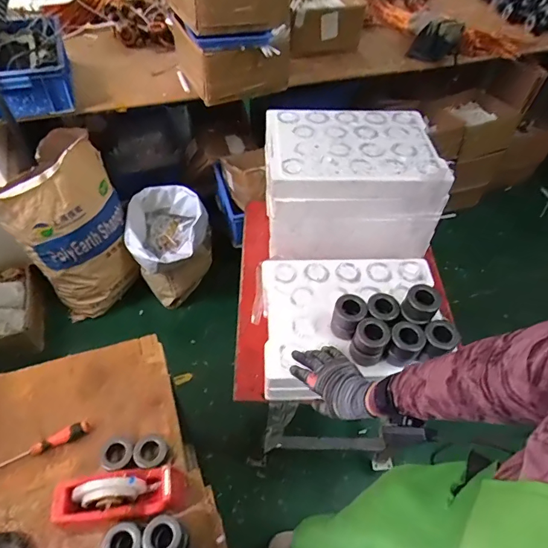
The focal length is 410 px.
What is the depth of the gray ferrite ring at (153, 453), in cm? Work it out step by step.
Edges: (132, 450), (169, 450)
Physical size ≈ 6.9 cm
Apparent size = 169 - 132 = 37 px
Distance = focal length × physical size / apparent size = 410 × 6.9 / 37 = 76.5 cm
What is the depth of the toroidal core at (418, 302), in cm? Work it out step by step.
Edges: (400, 304), (440, 304)
Physical size ≈ 7.6 cm
Apparent size = 440 - 400 = 40 px
Distance = focal length × physical size / apparent size = 410 × 7.6 / 40 = 77.9 cm
